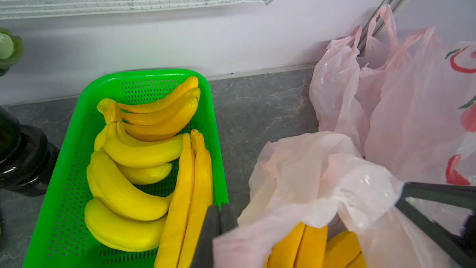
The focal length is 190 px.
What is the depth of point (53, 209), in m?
0.27
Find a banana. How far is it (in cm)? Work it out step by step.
Pixel: (137, 157)
Endpoints: (105, 140), (176, 159)
Apparent size = sqrt((176 - 105)^2 + (159 - 140)^2) = 73 px
Actual size ≈ 13.1 cm
Depth = focal length * actual size / apparent size = 190 * 13.1 / 73 = 34.1 cm
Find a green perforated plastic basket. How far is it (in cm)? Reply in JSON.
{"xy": [65, 253], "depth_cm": 27.0}
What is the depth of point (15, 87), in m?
0.47
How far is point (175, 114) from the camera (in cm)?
36.9
